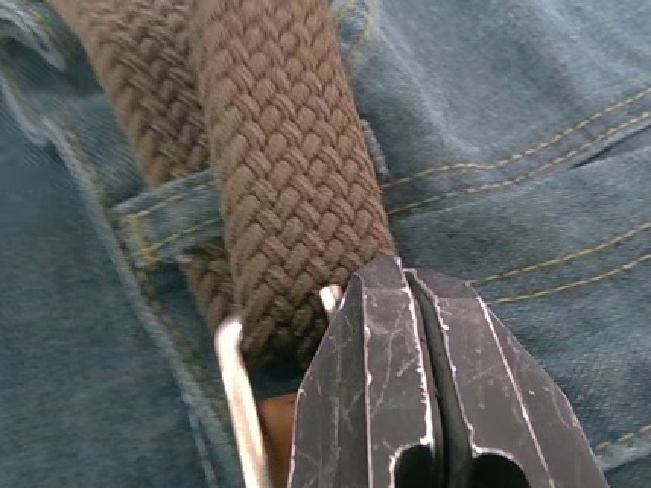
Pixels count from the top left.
What's the straight distance from the surface at <584, 359> over to the buckle at <241, 418> (cm)? Round it. Spell it out.
Six centimetres.
what is distance of the buckle at <241, 418> to the camera
Measure in cm. Round it. Spell it out.
Eight centimetres.
Next: the surface at <382, 312> or the surface at <517, 251>, which is closer to the camera?
The surface at <382, 312>.
please estimate depth for the surface at <444, 462>
Measure in cm. Round it. Spell it out.
Six centimetres.
Order the surface at <584, 359> and the surface at <450, 324> by distance to the camera: which is closest?
The surface at <450, 324>.
what is distance of the surface at <180, 313> to the camera
Measure in cm. Round it. Spell it out.
Eleven centimetres.
